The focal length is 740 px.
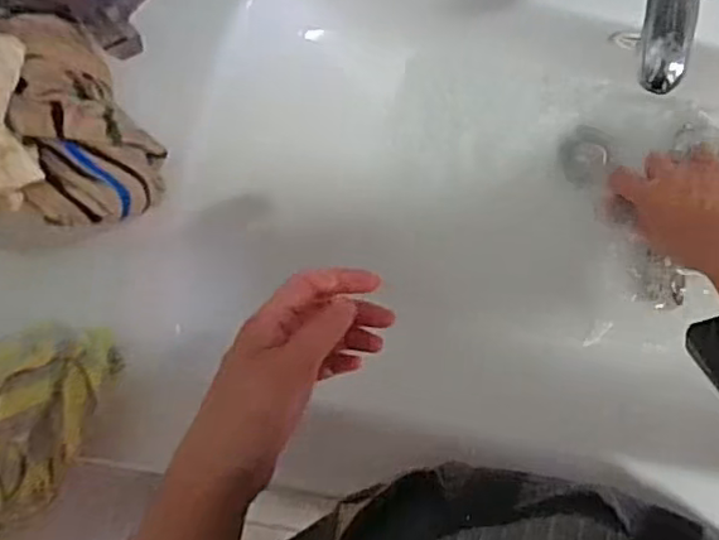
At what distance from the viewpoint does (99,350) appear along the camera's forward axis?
1.630ft

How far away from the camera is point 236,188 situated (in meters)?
0.566

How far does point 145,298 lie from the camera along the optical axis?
0.544 metres

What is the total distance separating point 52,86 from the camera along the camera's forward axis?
1.591 ft

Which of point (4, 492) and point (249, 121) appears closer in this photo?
point (4, 492)

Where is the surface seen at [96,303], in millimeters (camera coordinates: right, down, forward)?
(-156, 15, 535)

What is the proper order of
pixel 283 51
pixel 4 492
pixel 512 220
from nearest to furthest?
1. pixel 4 492
2. pixel 283 51
3. pixel 512 220

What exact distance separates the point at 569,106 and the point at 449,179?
12.1cm

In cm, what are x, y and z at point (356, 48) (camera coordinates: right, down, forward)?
(0.1, -17.4, 57.5)

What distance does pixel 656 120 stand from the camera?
600 mm

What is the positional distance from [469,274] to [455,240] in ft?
0.106

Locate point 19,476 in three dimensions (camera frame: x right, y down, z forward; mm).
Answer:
(-176, 108, 491)

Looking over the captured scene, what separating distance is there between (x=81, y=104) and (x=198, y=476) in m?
0.231

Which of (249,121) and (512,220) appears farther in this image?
(512,220)

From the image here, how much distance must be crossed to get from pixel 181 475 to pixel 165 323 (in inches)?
6.53

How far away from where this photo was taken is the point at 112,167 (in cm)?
49.0

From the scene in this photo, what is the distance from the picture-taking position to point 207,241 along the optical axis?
56.0 centimetres

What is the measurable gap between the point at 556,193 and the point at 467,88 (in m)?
0.120

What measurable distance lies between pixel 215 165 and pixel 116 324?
119 millimetres

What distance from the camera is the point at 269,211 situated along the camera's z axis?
584mm

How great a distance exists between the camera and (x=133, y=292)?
0.542 meters

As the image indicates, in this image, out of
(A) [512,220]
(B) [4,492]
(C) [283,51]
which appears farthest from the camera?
(A) [512,220]
